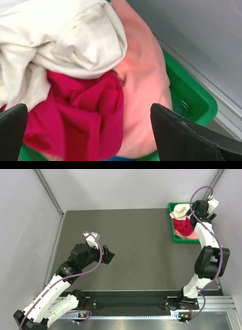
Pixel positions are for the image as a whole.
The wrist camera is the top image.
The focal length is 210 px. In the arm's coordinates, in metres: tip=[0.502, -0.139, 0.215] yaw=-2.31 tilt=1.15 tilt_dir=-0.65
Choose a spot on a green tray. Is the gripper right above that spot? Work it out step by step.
Green tray: pixel (192, 99)
Where the gripper would land: (102, 118)
Gap right in the picture ≈ 0.114 m
Gap up in the picture ≈ 0.029 m
Picture right, in the arm's axes = (cos(yaw), sin(yaw)) = (cos(-2.31), sin(-2.31)) = (-0.674, -0.739)
Picture up, in the arm's axes = (-sin(yaw), cos(yaw)) = (0.739, -0.674)
Move = gap right × picture right + gap up × picture up = 0.114 × (-0.674, -0.739) + 0.029 × (0.739, -0.674) = (-0.055, -0.104) m
Target = tip + move = (0.502, -0.139) + (-0.055, -0.104) = (0.447, -0.243) m
Distance to move = √((-0.055)² + (-0.104)²) = 0.118 m
Lined up (within 0.02 m)? 0.118 ≥ 0.02, so no
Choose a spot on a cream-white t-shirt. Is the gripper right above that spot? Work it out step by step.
Cream-white t-shirt: pixel (41, 41)
Where the gripper would land: (102, 118)
Gap right in the picture ≈ -0.068 m
Gap up in the picture ≈ 0.085 m
Picture right, in the arm's axes = (cos(yaw), sin(yaw)) = (cos(-2.31), sin(-2.31)) = (-0.674, -0.739)
Picture up, in the arm's axes = (-sin(yaw), cos(yaw)) = (0.739, -0.674)
Move = gap right × picture right + gap up × picture up = -0.068 × (-0.674, -0.739) + 0.085 × (0.739, -0.674) = (0.109, -0.007) m
Target = tip + move = (0.502, -0.139) + (0.109, -0.007) = (0.611, -0.146) m
Distance to move = √(0.109² + (-0.007)²) = 0.109 m
Lined up (within 0.02 m)? 0.109 ≥ 0.02, so no
